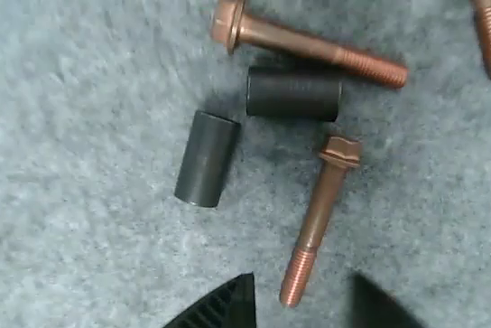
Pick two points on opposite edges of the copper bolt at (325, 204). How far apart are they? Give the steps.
Real size ≈ 7.3 cm
Edges: (296, 304), (345, 138)
Apparent size = sqrt((345 - 296)^2 + (304 - 138)^2) = 173 px
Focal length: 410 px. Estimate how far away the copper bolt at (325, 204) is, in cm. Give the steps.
Distance = focal length * real size / apparent size = 410 * 7.3 / 173 = 17.3 cm
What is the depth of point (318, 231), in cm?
16.5
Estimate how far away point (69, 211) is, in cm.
17.0
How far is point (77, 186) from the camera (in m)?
0.17
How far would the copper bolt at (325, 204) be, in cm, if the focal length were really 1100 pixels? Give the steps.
Distance = focal length * real size / apparent size = 1100 * 7.3 / 173 = 46.4 cm
